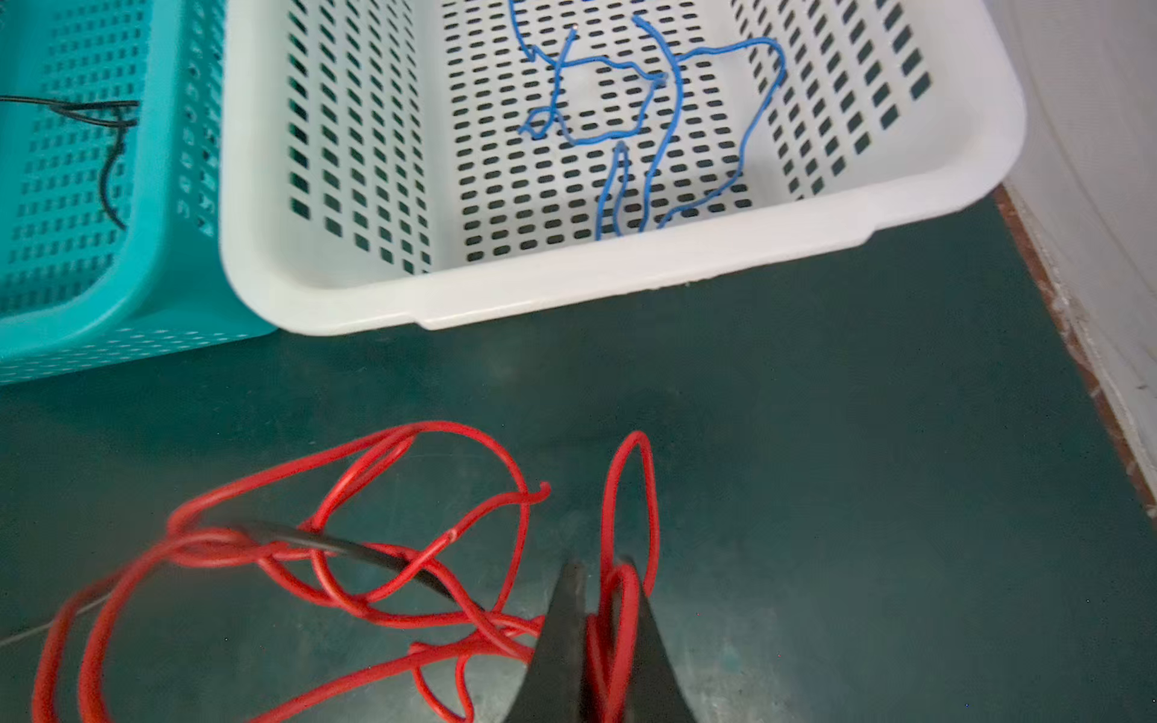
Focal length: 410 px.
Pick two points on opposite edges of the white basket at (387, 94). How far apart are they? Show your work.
Actual span ≈ 25.3 cm
Edges: (223, 167), (1009, 167)
Span in pixels = 1009 − 223 = 786 px
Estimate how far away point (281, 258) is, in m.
0.13
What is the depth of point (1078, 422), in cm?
20.5
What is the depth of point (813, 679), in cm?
18.4
